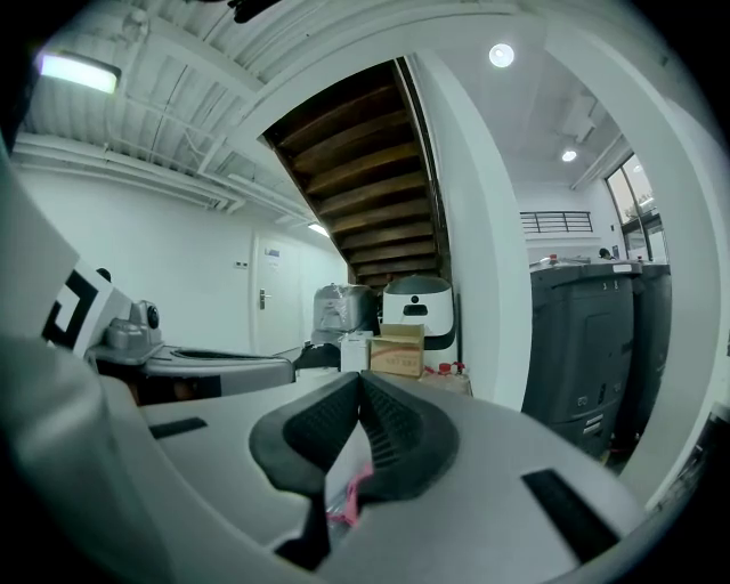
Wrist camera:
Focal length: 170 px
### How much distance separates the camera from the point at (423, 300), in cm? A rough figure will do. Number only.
113

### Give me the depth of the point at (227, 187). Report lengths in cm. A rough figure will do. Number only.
163

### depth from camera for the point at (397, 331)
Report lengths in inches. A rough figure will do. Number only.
45

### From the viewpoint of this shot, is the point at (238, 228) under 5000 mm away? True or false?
true

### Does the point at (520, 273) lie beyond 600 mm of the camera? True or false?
false

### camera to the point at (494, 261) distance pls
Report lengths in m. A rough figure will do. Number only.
0.41

